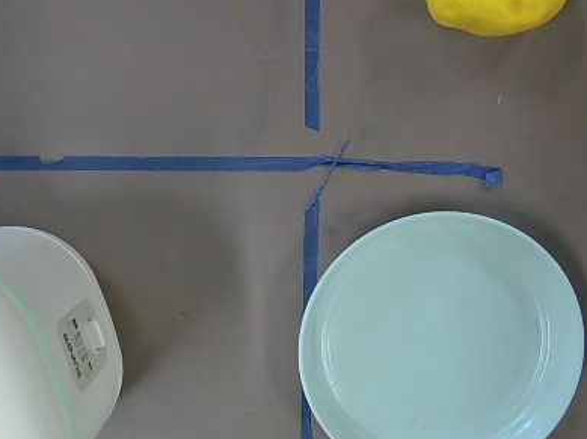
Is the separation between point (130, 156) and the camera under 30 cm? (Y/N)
N

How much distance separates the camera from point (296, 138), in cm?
I'd estimate 48.9 cm.

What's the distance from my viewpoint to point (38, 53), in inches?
I'd say 19.1 in.

